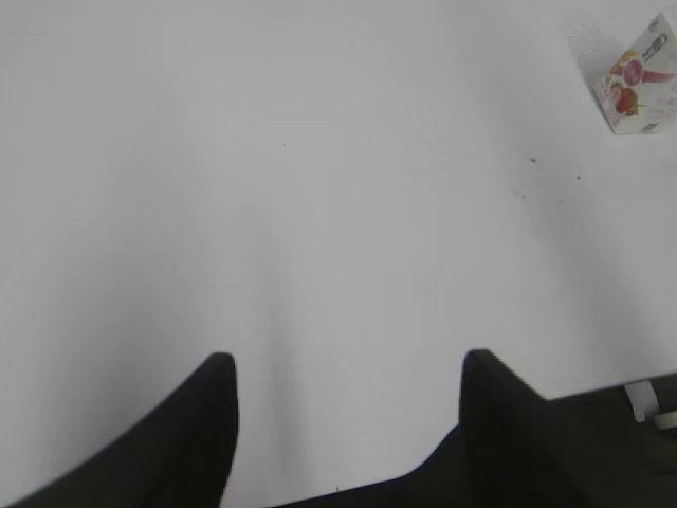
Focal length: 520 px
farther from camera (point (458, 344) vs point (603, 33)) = point (603, 33)
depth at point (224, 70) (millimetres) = 438
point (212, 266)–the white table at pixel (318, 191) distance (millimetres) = 97
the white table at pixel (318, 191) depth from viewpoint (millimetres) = 392
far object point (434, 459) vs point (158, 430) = point (434, 459)
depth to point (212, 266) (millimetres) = 354
